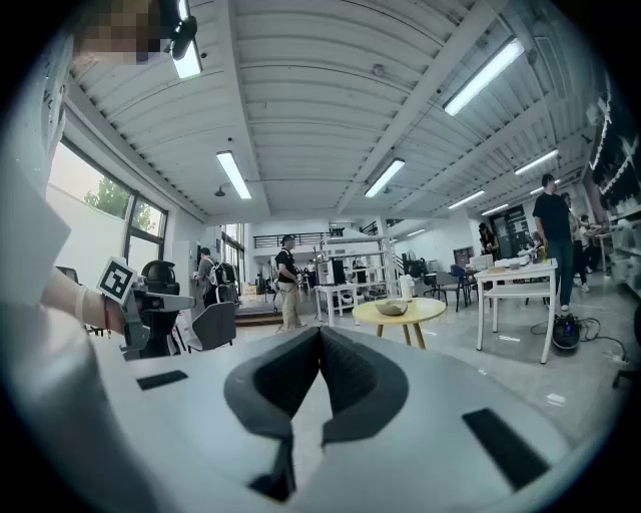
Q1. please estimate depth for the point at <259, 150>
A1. 1.96 m

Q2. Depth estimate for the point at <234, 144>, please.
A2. 1.71 m

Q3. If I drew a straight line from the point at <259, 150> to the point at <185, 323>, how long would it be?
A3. 3.24 m

